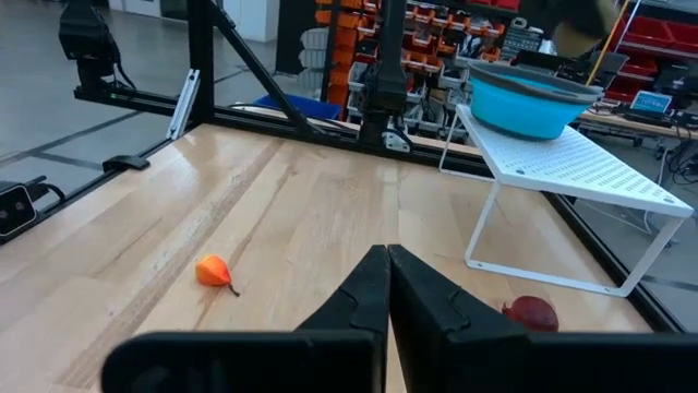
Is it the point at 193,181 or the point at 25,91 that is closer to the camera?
the point at 193,181

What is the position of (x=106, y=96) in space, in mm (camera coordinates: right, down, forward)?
(-526, -219, 752)

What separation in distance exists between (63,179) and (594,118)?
119.01 inches

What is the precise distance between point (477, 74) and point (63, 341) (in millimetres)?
560

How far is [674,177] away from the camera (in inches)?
95.87

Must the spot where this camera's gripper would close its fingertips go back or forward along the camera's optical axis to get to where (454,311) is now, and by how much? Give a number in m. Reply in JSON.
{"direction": "back", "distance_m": 0.045}

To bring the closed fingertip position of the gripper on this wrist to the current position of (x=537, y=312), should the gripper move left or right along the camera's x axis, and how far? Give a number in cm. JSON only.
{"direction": "right", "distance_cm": 17.3}

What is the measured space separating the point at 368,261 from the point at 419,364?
28mm

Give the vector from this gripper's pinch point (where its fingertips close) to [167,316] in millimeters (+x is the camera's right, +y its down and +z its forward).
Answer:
(-178, 88, 210)

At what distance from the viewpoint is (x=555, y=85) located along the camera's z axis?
59.2cm

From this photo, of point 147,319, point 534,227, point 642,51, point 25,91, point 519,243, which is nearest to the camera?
point 147,319

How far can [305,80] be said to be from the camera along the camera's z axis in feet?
9.154

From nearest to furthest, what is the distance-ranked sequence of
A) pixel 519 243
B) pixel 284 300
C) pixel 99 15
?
1. pixel 284 300
2. pixel 519 243
3. pixel 99 15

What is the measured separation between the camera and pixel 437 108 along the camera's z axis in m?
2.278

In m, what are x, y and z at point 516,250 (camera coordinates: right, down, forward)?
(0.241, 0.076, 0.512)

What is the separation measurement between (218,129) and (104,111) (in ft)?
8.970

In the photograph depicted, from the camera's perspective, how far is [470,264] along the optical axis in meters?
0.459

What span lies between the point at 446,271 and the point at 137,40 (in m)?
5.378

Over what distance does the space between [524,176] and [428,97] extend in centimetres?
199.7

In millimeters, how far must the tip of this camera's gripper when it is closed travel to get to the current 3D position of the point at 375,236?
380

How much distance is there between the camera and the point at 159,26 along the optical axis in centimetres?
528.1

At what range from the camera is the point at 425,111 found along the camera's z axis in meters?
2.290

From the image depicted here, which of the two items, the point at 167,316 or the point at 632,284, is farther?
the point at 632,284

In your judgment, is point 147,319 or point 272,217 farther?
point 272,217

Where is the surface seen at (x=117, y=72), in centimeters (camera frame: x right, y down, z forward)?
(-51.3, -27.7, 76.8)

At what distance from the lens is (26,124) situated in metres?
2.391

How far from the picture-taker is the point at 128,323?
0.306 metres
